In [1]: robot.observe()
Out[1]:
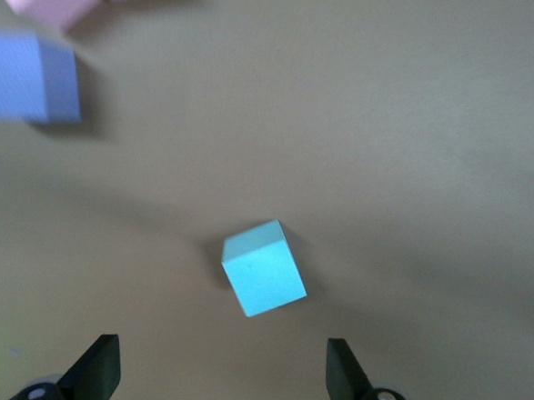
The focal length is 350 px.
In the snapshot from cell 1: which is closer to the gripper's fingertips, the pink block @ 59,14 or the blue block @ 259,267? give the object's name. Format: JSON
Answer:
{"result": "blue block"}
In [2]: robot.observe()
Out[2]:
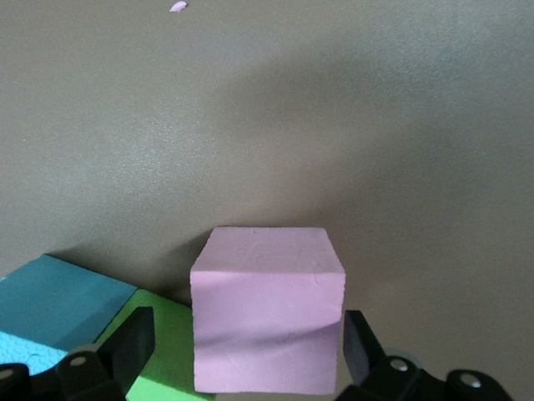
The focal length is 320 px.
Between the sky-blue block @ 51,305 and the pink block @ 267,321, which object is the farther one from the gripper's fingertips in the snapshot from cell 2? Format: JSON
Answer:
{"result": "sky-blue block"}
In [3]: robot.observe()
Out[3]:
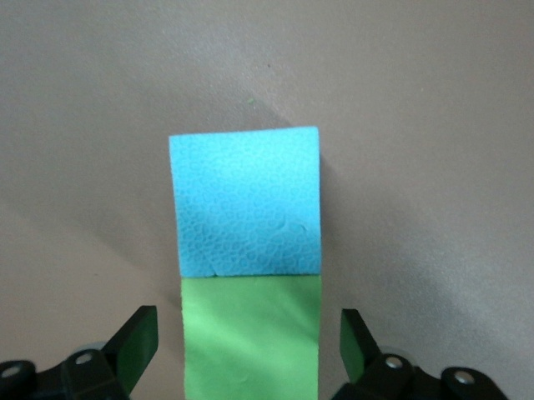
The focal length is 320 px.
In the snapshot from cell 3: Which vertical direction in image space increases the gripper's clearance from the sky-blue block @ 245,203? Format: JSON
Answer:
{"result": "down"}
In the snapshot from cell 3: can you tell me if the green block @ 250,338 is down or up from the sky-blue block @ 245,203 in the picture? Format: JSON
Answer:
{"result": "down"}
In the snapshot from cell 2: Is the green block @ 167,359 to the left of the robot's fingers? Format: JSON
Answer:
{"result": true}
